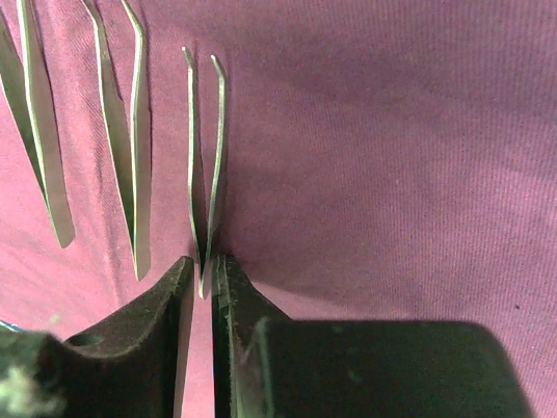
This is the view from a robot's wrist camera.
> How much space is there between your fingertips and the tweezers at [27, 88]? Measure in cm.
about 8.1 cm
